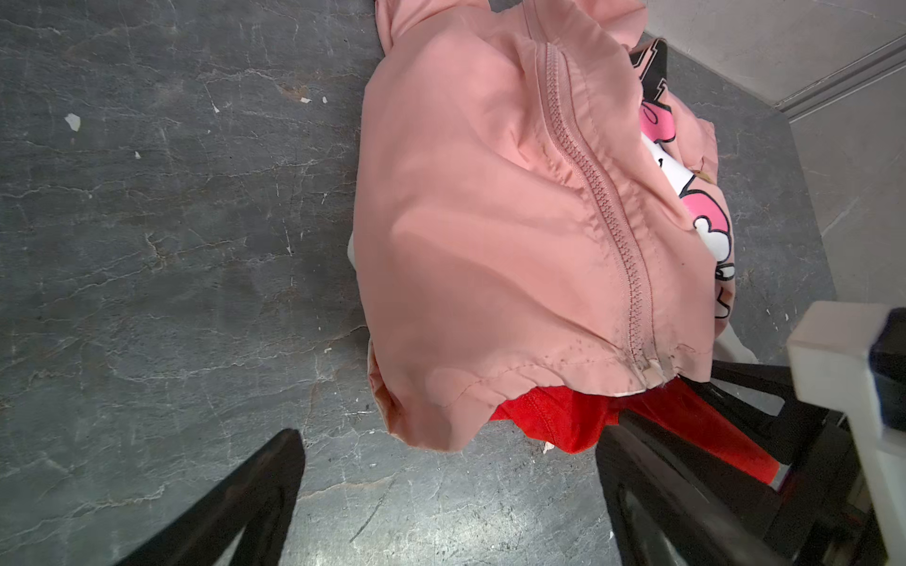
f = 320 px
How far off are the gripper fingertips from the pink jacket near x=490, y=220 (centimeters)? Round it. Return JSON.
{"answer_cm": 10}
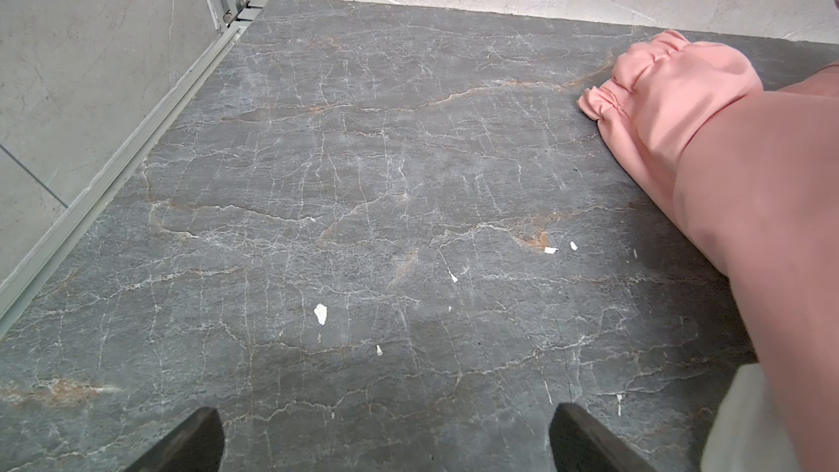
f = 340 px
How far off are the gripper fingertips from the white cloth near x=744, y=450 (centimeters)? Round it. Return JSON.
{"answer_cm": 13}
